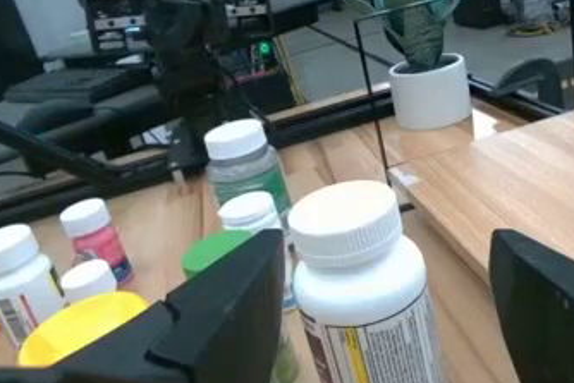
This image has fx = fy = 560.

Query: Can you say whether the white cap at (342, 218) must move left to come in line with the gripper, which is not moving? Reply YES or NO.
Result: NO
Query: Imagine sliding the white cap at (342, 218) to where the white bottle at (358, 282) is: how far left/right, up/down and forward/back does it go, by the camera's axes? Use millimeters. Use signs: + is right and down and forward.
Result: (7, 28, -2)
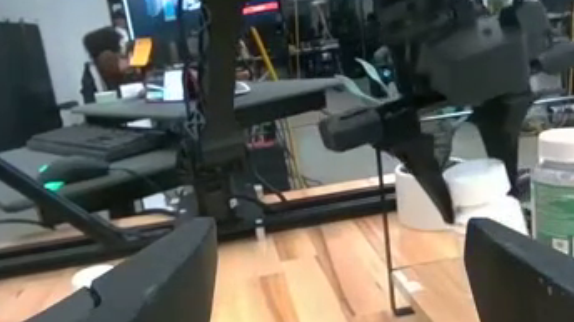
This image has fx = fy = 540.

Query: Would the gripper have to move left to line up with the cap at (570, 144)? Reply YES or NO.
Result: NO
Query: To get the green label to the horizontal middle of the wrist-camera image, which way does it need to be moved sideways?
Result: left
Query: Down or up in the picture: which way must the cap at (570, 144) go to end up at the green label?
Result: down
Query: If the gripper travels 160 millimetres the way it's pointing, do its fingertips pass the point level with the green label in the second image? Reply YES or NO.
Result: NO
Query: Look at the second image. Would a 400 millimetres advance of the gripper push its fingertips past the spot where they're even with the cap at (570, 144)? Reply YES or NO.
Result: YES
